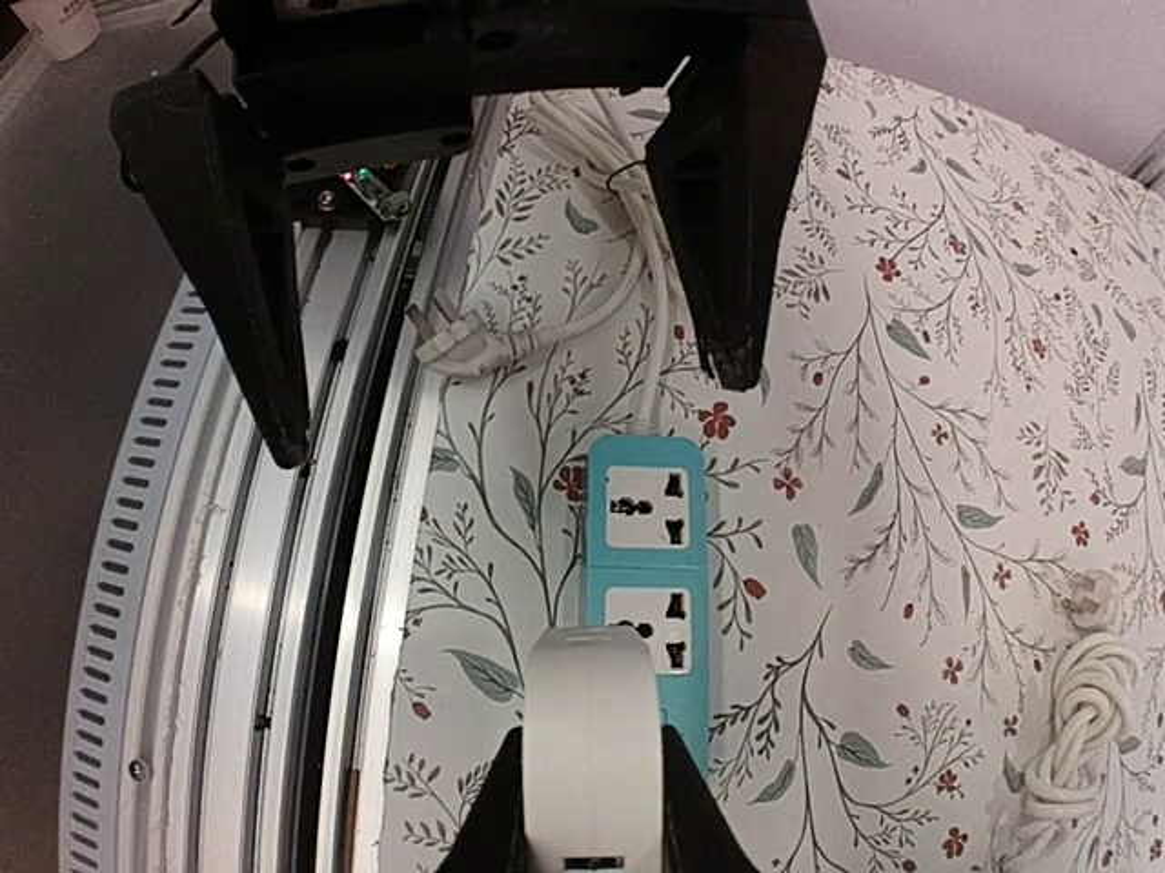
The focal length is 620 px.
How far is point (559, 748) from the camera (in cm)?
6.9
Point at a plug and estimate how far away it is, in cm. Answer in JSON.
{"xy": [1094, 608], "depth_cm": 25.1}
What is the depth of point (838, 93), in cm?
40.9
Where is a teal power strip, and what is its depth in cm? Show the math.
Location: (648, 581)
Edge pixels: (587, 603), (709, 603)
Span in the image = 709 - 587 = 122 px
Physical span ~ 4.9 cm
Depth = focal length * physical span / span in the image = 620 * 4.9 / 122 = 24.9 cm
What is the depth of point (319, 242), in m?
0.32
